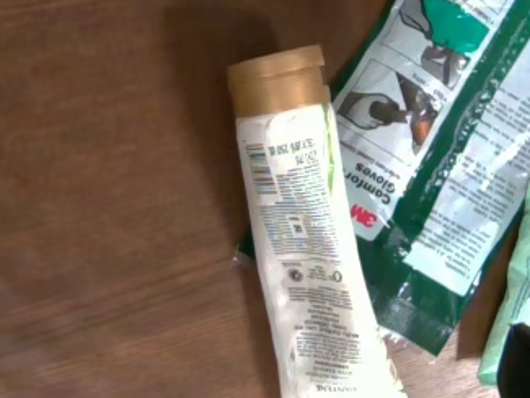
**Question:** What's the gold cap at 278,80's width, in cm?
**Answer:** 2.5 centimeters

